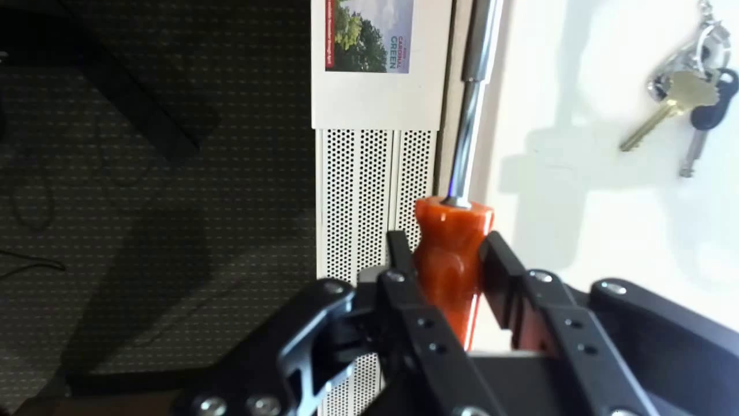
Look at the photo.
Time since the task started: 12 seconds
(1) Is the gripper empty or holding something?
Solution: The gripper is holding something by its orange handle.
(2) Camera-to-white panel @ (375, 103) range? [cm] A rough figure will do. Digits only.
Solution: 40
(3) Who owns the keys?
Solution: I can't tell who owns the keys from the photo.
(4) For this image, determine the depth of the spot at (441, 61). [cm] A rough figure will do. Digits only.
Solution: 39
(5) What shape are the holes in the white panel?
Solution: Small and round.
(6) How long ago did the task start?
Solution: 12 seconds ago.
